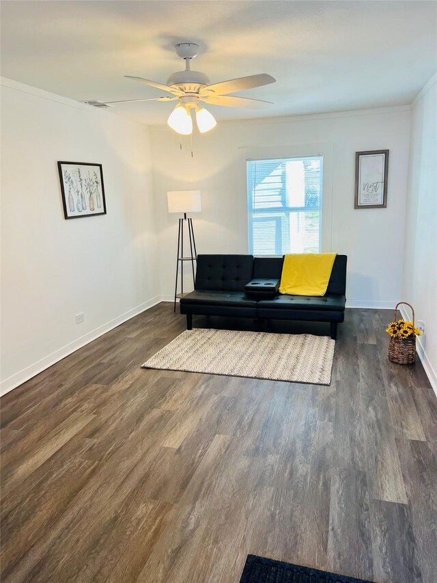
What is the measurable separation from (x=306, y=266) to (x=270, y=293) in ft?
2.06

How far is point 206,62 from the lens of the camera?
9.83ft

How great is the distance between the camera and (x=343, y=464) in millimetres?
2285

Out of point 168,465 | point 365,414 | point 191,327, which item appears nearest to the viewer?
point 168,465

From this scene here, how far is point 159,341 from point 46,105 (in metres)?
2.54

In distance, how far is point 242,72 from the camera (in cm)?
329

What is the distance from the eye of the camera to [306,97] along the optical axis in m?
4.17

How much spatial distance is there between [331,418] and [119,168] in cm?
386

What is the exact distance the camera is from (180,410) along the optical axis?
2.95 m

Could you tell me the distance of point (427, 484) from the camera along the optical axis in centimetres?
210

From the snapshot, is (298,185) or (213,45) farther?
(298,185)

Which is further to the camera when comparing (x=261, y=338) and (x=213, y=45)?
(x=261, y=338)

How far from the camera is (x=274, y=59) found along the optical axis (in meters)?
2.97

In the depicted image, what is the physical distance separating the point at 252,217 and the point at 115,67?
2973 millimetres

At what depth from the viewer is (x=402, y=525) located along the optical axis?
1.86 m

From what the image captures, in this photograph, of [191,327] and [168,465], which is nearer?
[168,465]

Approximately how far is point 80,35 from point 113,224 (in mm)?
2627

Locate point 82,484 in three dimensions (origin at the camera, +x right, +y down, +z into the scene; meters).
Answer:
(-0.75, 1.06, 2.23)

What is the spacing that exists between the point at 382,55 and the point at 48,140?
9.56 ft

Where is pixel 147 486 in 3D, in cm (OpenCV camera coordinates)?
(-38, 106, 219)

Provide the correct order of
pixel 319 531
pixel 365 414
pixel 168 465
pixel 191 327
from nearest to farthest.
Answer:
1. pixel 319 531
2. pixel 168 465
3. pixel 365 414
4. pixel 191 327

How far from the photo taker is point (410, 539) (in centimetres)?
178

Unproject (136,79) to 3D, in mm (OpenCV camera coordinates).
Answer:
(-477, -1237, 2365)
